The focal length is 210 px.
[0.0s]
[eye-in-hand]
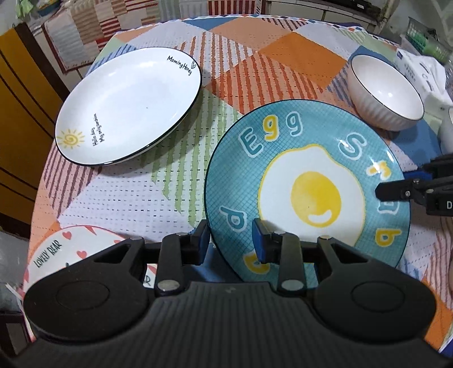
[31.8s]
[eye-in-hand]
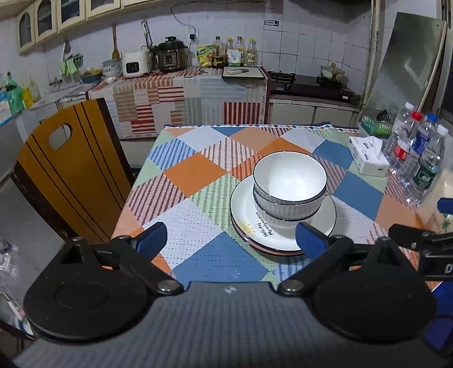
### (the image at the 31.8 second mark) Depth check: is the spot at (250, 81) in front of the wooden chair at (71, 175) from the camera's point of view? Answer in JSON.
{"value": false}

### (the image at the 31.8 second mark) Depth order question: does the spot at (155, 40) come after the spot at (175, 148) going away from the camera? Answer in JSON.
{"value": true}

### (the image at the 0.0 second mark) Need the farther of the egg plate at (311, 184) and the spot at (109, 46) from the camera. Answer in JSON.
{"value": "spot at (109, 46)"}

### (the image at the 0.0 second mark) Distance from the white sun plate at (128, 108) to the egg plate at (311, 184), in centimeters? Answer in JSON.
{"value_cm": 23.7}

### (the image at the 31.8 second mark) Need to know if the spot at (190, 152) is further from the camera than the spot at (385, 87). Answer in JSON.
{"value": false}

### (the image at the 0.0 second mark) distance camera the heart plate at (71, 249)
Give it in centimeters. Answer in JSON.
{"value_cm": 15.2}

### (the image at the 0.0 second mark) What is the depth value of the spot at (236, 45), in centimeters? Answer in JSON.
{"value_cm": 31.0}

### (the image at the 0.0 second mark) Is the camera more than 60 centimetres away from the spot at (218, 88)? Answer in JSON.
{"value": false}

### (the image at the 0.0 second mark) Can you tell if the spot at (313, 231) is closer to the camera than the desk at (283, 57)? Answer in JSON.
{"value": true}

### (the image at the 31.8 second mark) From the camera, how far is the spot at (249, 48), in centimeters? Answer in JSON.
{"value_cm": 150.6}

